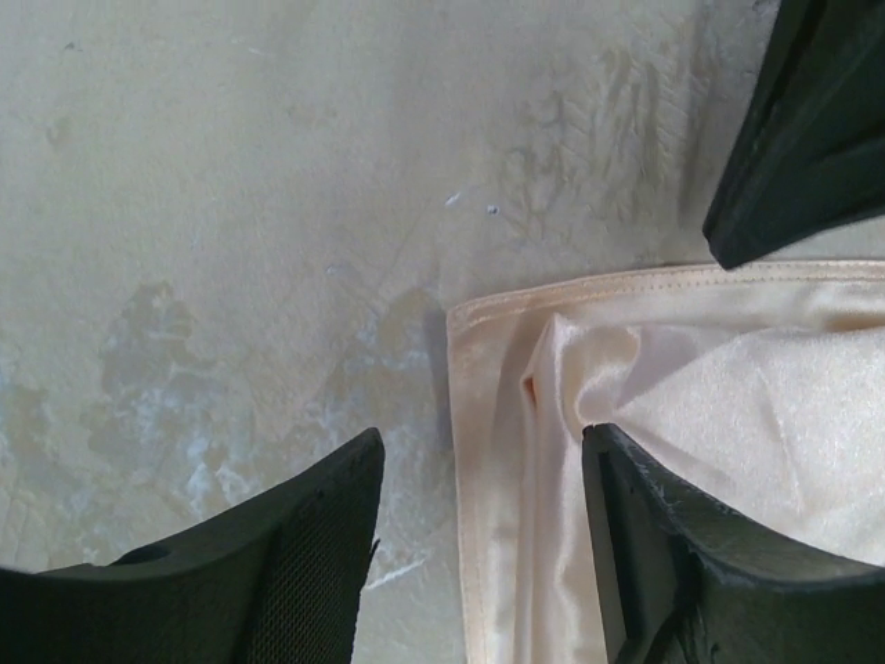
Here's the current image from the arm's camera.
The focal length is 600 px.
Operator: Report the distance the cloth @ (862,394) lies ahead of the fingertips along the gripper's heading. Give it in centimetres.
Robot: 3.5 centimetres
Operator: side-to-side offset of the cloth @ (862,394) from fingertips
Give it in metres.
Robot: right by 0.119 metres
